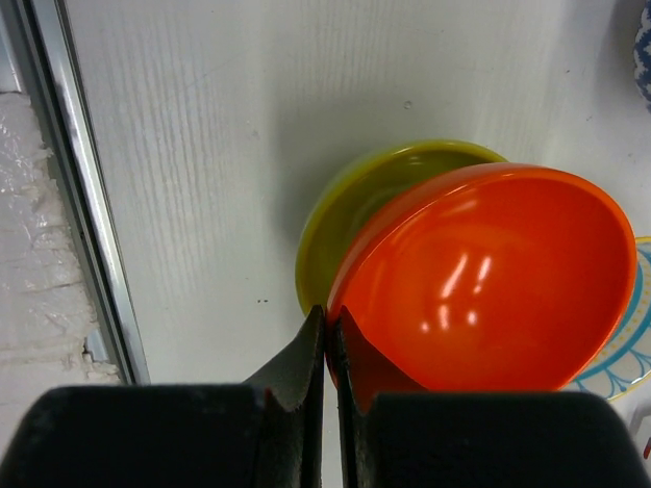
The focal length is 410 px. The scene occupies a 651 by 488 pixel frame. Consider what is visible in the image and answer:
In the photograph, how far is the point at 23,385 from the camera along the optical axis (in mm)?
230

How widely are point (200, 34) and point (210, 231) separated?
91mm

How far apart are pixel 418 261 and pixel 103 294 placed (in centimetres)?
16.4

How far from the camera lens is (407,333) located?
0.175m

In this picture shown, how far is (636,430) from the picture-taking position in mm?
354

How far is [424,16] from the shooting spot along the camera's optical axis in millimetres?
185

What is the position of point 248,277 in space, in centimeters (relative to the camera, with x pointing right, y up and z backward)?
(-4.3, -1.9, -23.0)

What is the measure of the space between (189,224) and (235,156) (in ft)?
0.141

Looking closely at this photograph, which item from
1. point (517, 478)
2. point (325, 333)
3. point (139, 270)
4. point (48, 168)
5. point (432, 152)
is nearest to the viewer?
point (517, 478)

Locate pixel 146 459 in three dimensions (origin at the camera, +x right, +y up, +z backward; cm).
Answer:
(-1.3, -1.6, -3.0)

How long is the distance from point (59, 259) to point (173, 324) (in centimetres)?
6.7

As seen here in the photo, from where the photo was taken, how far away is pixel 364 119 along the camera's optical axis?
0.662 ft

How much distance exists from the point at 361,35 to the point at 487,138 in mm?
86

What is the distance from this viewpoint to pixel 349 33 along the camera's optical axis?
0.602ft

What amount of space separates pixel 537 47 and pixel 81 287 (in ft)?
0.850

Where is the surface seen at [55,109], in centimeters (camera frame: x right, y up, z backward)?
(-11.5, 5.7, -17.7)

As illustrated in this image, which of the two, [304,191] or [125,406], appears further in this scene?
[304,191]

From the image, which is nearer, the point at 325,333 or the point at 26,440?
the point at 26,440

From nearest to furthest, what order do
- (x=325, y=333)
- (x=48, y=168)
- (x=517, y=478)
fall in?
1. (x=517, y=478)
2. (x=325, y=333)
3. (x=48, y=168)

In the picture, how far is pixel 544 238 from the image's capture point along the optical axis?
0.156 m

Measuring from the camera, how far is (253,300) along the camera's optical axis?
237 millimetres

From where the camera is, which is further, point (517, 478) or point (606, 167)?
point (606, 167)

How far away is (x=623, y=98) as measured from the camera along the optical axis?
0.716ft
